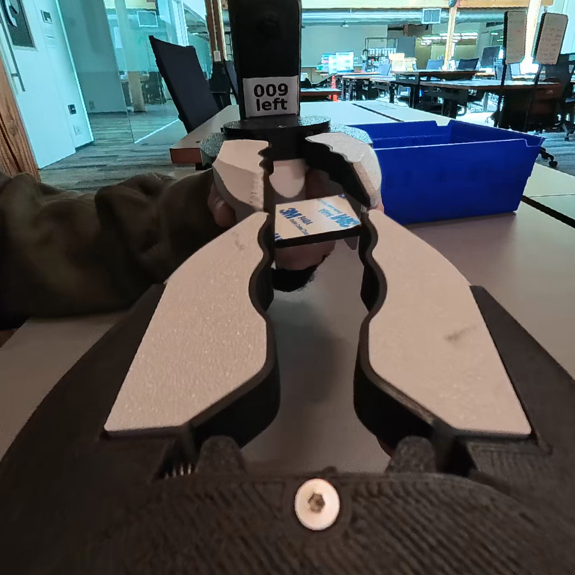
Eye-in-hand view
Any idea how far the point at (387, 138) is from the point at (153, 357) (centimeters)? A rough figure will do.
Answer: Just about 62 centimetres.
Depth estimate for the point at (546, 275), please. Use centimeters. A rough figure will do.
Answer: Looks like 35 centimetres.
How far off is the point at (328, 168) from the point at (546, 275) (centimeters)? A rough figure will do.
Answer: Just about 28 centimetres.
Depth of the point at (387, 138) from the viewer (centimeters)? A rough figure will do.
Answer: The point at (387, 138) sits about 60 centimetres away.
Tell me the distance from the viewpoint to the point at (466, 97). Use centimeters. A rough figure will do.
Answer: The depth is 310 centimetres.
